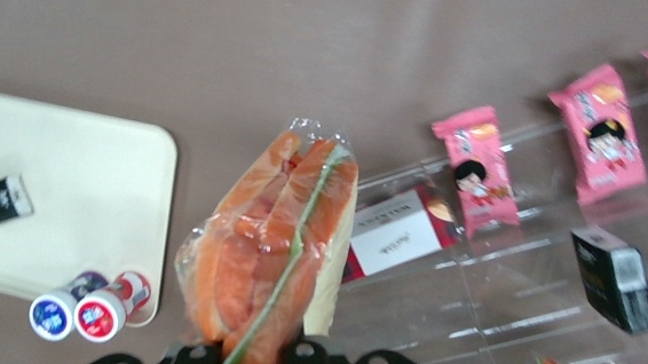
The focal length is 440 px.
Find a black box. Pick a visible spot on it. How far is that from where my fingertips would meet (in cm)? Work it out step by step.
Where the fingertips would meet: pixel (266, 313), depth ≈ 15.5 cm
Black box: pixel (610, 264), depth ≈ 34.5 cm
Forward = object depth - fingertip depth = 34.5 - 15.5 = 19.0 cm
Right of the fingertips ≈ 26.0 cm
Down from the fingertips ≈ 2.8 cm
Straight-line distance = √(forward² + right² + down²) = √(19.0² + 26.0² + 2.8²) = 32.3 cm
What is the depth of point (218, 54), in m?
0.52
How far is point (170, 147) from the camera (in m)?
0.54
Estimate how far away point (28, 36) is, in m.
0.56
